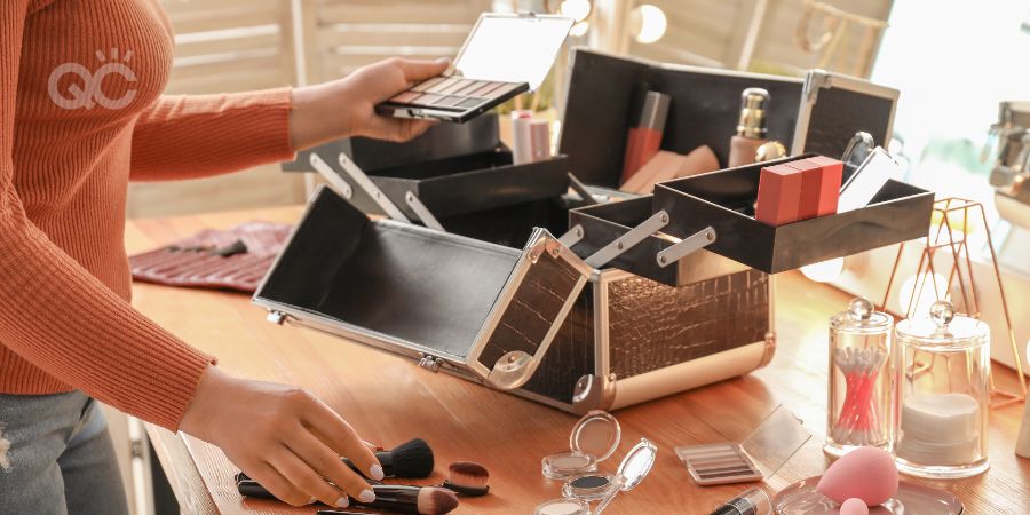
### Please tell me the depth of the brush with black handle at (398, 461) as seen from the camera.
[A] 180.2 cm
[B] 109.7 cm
B

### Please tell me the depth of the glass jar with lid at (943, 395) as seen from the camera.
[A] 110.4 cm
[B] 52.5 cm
A

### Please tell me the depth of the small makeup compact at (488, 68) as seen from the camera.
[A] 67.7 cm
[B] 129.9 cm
B

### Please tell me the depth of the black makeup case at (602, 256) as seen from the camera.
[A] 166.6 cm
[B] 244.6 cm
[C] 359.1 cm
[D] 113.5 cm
D

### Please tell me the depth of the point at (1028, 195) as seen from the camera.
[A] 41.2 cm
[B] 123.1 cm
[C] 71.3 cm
B

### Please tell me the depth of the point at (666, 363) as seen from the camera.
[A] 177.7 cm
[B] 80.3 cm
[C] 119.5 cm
C

